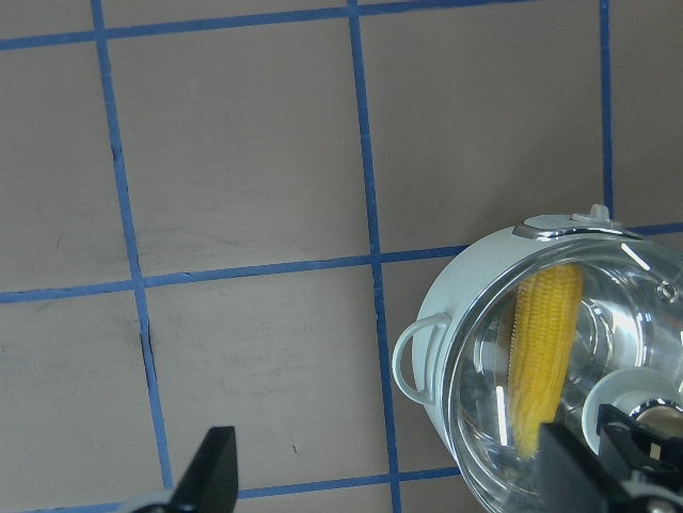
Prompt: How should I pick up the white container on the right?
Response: Hold it level by its side handles.

Prompt: If you measured straight from the pot at (470, 320) to the point at (553, 416) with a ruler, what would you get? [centimetres] Return JSON.
Response: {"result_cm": 14.9}

Prompt: If I'm looking through this camera, how far away is the point at (553, 416)? [centimetres] Return JSON.
Response: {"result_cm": 44.0}

Prompt: How far is the point at (259, 339) to the point at (314, 307)? [centimetres] Return JSON.
Response: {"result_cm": 6.5}

Prompt: Quick check: how far is the point at (412, 277) from the point at (487, 215)? [centimetres] Return JSON.
Response: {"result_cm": 9.7}

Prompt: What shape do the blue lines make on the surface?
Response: They cross to form a grid of rectangles.

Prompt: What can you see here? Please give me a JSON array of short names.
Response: ["pot", "clear lid", "yellow corn cob", "table surface", "blue tape lines", "dark gripper fingers"]

